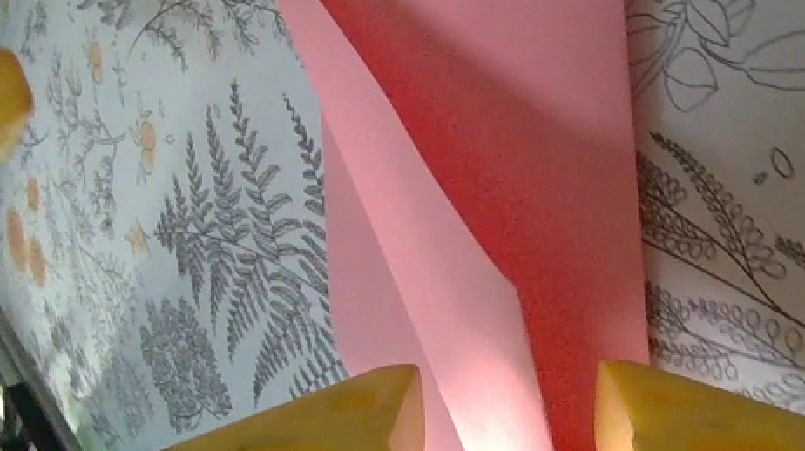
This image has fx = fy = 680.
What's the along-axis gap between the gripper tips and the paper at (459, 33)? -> 5.4 cm.
